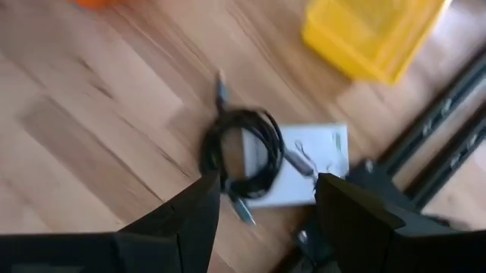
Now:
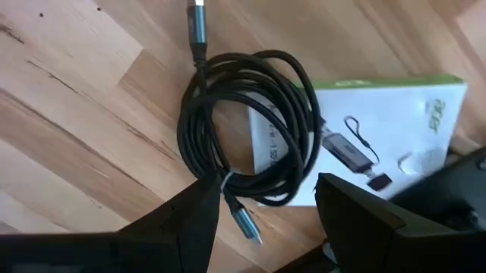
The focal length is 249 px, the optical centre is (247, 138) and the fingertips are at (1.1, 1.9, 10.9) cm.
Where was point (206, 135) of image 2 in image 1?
[217, 155]
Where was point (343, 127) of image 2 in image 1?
[294, 147]
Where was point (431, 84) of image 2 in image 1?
[331, 125]
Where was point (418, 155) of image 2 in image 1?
[335, 164]
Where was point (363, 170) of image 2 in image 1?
[309, 174]
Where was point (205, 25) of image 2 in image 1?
[224, 88]
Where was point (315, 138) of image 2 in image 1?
[281, 154]
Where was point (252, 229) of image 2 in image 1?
[246, 212]
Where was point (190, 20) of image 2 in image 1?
[217, 85]
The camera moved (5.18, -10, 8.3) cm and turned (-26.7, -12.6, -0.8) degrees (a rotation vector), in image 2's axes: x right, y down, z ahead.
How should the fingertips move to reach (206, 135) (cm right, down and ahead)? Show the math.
In image 1: (217, 155)
Lens distortion: small
Without the rotation = (217, 155) rotated by (26.7, 12.6, 0.8) degrees = (273, 33)
Parallax in y = 33 - 135 = -102 px
Pixels from centre = 33 - 138 = -105 px
Depth = (focal length * move down - pixels from centre * move ahead) / parallax = (249 * (-10) - (-105) * 8.3) / (-102) = (-2490 - (-871.5)) / (-102) = -1618.5 / (-102) = 15.9 cm
Right of the camera = (x - centre x) * depth / focal length = (206 - 247) * 15.9 / 249 = -2.6 cm
Down from the camera = (y - centre y) * depth / focal length = (135 - 138) * 15.9 / 249 = -0.2 cm
From the fingertips = (right, down, depth) - fingertips = (-2.6, -0.2, 15.9) - (1.1, 1.9, 10.9) = (-3.7, -2.1, 5.0) cm
Between the fingers? no
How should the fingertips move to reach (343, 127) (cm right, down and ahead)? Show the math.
In image 1: (294, 147)
Lens distortion: small
Without the rotation = (294, 147) rotated by (26.7, 12.6, 0.8) degrees = (364, 20)
Parallax in y = 20 - 127 = -107 px
Pixels from centre = 20 - 138 = -118 px
Depth = (focal length * move down - pixels from centre * move ahead) / parallax = (249 * (-10) - (-118) * 8.3) / (-107) = (-2490 - (-979.4)) / (-107) = -1510.6 / (-107) = 14.1 cm
Right of the camera = (x - centre x) * depth / focal length = (343 - 247) * 14.1 / 249 = 5.4 cm
Down from the camera = (y - centre y) * depth / focal length = (127 - 138) * 14.1 / 249 = -0.6 cm
From the fingertips = (right, down, depth) - fingertips = (5.4, -0.6, 14.1) - (1.1, 1.9, 10.9) = (4.3, -2.5, 3.2) cm
Between the fingers? no
